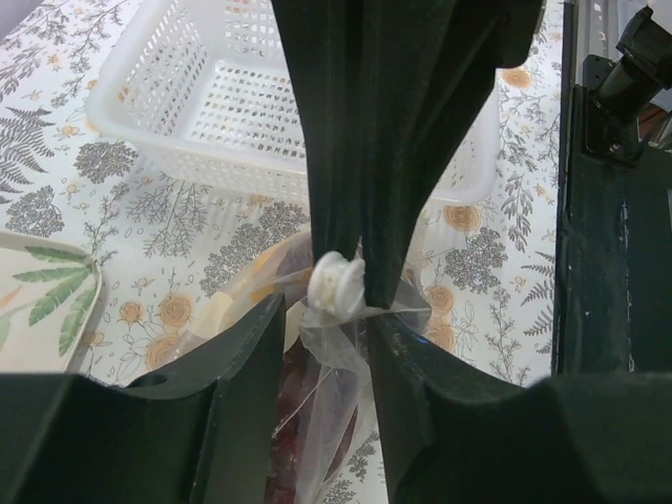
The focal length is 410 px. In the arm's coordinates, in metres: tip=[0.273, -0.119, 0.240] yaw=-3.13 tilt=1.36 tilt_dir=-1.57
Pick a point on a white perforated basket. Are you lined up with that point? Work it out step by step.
White perforated basket: at (192, 88)
Where the gripper would land if lowered vertically: (324, 305)
Gap right in the image ≈ -0.144 m
Gap up in the image ≈ 0.345 m
Image right, in the arm's axes = (cos(yaw), sin(yaw)) = (cos(-3.13), sin(-3.13)) = (-1.000, -0.012)
Image up, in the arm's axes = (-sin(yaw), cos(yaw)) = (0.012, -1.000)
Move = gap right · image right + gap up · image up = -0.144 · (-1.000, -0.012) + 0.345 · (0.012, -1.000) = (0.148, -0.343) m
Goal = tip + move = (0.273, -0.119) + (0.148, -0.343) = (0.421, -0.462) m
Length of the move = √(0.148² + (-0.343)²) = 0.374 m
Lined up (within 0.02 m)? 0.374 ≥ 0.02, so no
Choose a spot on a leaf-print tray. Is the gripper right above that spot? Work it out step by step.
Leaf-print tray: at (49, 278)
Where the gripper would land if lowered vertically: (324, 305)
Gap right in the image ≈ -0.233 m
Gap up in the image ≈ 0.098 m
Image right, in the arm's axes = (cos(yaw), sin(yaw)) = (cos(-3.13), sin(-3.13)) = (-1.000, -0.012)
Image up, in the arm's axes = (-sin(yaw), cos(yaw)) = (0.012, -1.000)
Move = gap right · image right + gap up · image up = -0.233 · (-1.000, -0.012) + 0.098 · (0.012, -1.000) = (0.234, -0.095) m
Goal = tip + move = (0.273, -0.119) + (0.234, -0.095) = (0.507, -0.214) m
Length of the move = √(0.234² + (-0.095)²) = 0.253 m
Lined up (within 0.02 m)? 0.253 ≥ 0.02, so no
